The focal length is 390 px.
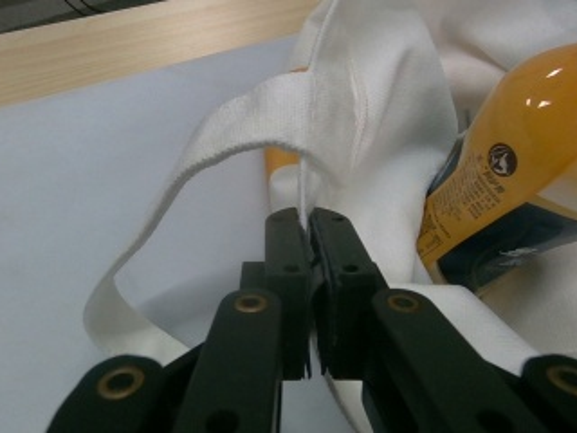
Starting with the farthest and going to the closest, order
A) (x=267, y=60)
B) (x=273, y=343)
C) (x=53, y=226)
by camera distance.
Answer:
(x=267, y=60), (x=53, y=226), (x=273, y=343)

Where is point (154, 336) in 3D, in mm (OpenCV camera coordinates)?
(-62, 55, 177)

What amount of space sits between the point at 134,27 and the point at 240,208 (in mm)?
203

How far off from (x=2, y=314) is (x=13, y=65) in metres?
0.198

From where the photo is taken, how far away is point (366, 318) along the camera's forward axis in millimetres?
77

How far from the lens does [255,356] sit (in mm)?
59

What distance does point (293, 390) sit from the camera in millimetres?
190

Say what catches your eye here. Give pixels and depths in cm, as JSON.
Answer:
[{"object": "orange drink bottle", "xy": [550, 154], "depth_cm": 11.6}, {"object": "tote bag", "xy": [388, 116], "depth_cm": 16.8}]

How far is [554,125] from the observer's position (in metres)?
0.116

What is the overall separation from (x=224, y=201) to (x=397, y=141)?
106 millimetres

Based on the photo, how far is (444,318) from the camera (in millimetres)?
69

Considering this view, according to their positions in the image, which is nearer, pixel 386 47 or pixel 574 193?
pixel 574 193

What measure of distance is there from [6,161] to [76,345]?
123 mm

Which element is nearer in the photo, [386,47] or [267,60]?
[386,47]

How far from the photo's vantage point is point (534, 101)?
0.397 ft

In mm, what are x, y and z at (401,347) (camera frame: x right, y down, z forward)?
(18, 21, 62)

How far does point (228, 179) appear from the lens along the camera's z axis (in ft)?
0.786

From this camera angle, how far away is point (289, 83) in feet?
0.353
